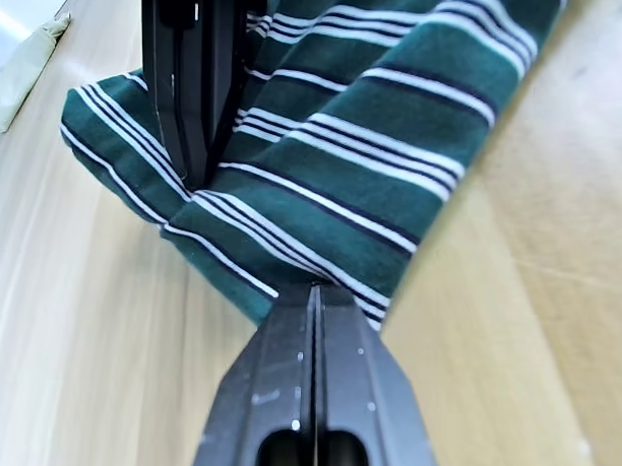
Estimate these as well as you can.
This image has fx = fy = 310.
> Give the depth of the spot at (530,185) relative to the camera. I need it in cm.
9.4
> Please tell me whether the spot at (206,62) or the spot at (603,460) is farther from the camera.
spot at (206,62)
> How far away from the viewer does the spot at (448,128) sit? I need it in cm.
9.6
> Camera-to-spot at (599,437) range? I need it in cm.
6.5
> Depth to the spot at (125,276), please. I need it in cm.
17.2
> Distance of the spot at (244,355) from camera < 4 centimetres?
no
